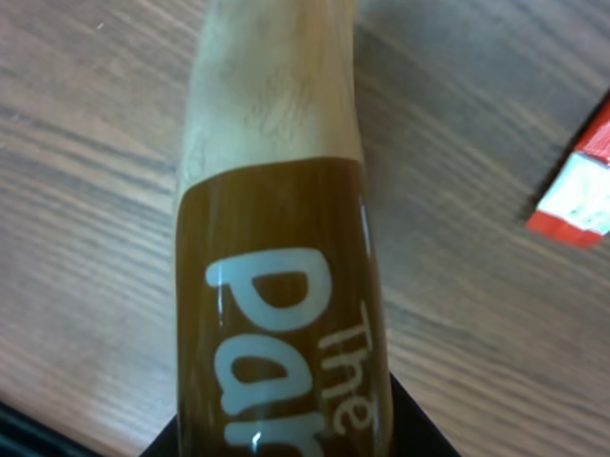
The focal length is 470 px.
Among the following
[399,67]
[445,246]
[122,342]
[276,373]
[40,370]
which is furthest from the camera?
[40,370]

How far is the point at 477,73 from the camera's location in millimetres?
174

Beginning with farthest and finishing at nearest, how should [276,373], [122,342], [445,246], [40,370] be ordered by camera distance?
1. [40,370]
2. [122,342]
3. [445,246]
4. [276,373]

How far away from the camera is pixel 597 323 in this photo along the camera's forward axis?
0.666ft

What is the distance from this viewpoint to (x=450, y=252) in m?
0.20

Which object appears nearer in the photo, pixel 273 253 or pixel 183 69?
pixel 273 253

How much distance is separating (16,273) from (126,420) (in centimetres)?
10.8

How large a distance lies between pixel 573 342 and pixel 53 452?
1.000 ft

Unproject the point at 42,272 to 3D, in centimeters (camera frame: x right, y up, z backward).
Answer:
(-14.2, -2.4, -25.1)

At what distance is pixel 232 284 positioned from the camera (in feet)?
0.21

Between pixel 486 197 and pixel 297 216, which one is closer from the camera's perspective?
pixel 297 216

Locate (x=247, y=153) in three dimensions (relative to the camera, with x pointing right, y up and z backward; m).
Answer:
(-0.008, 0.011, -0.066)

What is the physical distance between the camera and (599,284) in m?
0.20

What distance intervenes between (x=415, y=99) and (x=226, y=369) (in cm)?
14.9

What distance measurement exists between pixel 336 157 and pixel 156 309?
8.03 inches

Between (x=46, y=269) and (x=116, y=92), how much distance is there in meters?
0.11

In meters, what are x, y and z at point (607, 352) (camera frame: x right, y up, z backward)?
(0.137, -0.056, -0.207)

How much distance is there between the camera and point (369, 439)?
6.3cm

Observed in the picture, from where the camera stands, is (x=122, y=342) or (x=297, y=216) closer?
(x=297, y=216)

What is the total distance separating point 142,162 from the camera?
0.704 feet

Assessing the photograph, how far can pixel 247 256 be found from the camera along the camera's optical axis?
0.06 m

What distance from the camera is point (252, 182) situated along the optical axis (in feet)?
0.21

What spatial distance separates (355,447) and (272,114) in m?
0.05
